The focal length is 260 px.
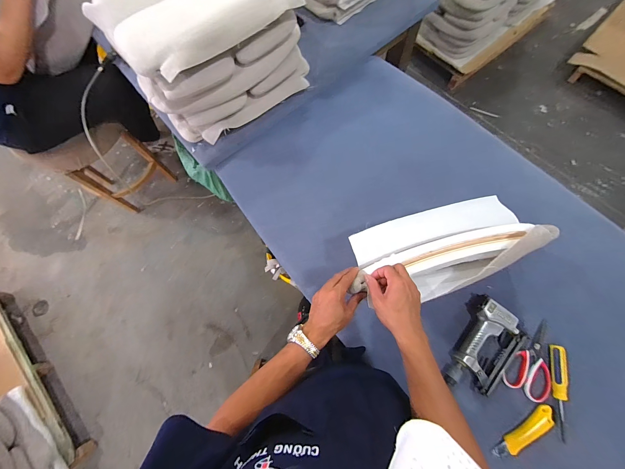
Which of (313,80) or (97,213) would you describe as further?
(97,213)

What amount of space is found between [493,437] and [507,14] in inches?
91.54

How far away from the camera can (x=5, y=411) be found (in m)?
1.15

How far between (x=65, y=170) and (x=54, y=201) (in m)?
0.81

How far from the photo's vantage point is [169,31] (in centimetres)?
56.4

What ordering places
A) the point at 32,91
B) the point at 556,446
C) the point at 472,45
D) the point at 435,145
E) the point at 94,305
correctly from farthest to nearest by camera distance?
1. the point at 472,45
2. the point at 94,305
3. the point at 32,91
4. the point at 435,145
5. the point at 556,446

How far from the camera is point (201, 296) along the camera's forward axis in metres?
1.48

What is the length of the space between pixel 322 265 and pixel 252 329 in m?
0.85

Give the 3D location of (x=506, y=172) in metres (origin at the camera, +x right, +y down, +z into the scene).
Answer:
(0.610, -0.194, 0.828)

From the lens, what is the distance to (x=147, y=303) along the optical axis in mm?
1484

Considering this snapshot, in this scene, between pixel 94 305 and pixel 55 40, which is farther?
pixel 94 305

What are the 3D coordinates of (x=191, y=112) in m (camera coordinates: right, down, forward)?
(-0.324, -0.329, 0.707)

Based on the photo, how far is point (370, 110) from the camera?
856 millimetres

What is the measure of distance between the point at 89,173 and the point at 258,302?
126.7 cm

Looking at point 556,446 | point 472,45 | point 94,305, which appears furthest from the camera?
point 472,45

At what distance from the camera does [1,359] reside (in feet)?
4.31

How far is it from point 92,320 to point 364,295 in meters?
1.68

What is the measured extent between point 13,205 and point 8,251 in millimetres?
297

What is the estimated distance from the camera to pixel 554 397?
58.6cm

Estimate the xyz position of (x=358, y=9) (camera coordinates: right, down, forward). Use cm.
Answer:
(17.1, -84.0, 98.1)

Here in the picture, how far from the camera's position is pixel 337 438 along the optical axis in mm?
279

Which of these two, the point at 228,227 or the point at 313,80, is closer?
the point at 313,80

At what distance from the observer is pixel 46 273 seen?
1.58 metres
